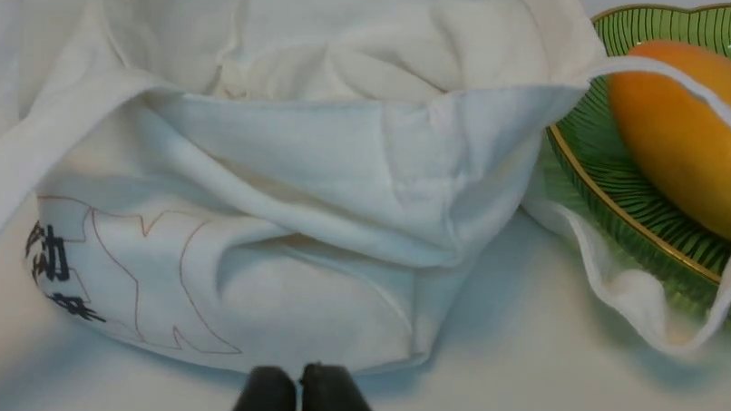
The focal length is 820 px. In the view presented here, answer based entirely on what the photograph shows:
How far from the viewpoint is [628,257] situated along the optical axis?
12.71 inches

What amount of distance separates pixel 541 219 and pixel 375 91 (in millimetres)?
106

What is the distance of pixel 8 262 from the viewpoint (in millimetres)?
301

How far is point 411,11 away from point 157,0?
121 millimetres

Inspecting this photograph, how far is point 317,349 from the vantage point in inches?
10.12

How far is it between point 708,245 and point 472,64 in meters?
0.125

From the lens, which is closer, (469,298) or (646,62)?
(646,62)

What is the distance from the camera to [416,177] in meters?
0.233

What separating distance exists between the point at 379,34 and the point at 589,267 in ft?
0.549

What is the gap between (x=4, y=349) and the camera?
0.272m

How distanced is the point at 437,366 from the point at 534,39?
0.445 ft

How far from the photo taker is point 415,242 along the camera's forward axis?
0.806ft

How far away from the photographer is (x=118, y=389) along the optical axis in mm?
268

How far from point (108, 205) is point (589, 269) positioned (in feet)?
0.551

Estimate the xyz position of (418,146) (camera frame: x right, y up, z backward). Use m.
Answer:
(0.015, 0.016, -0.232)

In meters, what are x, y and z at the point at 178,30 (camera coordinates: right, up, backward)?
(-0.088, 0.082, -0.379)

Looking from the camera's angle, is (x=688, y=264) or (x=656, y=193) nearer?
(x=688, y=264)

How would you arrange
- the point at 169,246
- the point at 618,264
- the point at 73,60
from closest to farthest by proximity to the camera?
the point at 169,246 < the point at 73,60 < the point at 618,264

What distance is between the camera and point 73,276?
248 millimetres

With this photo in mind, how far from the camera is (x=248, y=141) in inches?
9.30

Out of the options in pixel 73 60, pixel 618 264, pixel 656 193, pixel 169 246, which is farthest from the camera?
pixel 656 193

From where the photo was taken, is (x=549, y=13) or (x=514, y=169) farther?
(x=549, y=13)

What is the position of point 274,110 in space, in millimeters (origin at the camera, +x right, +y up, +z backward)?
(-26, 27, -231)
